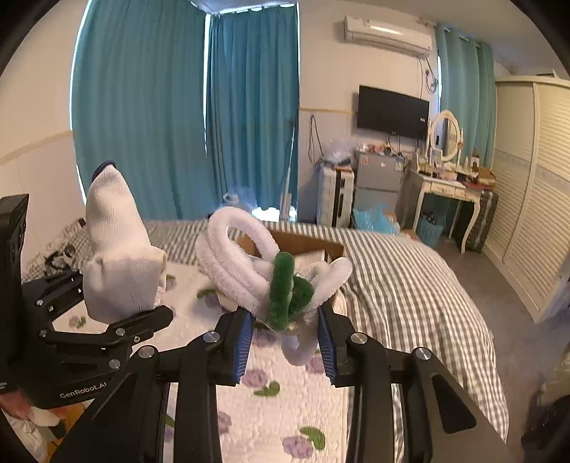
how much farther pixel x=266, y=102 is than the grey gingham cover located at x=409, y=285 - 1.39 metres
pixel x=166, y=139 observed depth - 1.38 metres
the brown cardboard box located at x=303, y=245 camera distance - 0.49 metres
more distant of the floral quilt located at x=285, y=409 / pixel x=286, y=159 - Pixel x=286, y=159
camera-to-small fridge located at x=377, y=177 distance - 1.65 metres
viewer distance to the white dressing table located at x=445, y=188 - 1.50 metres
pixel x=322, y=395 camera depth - 0.29 metres
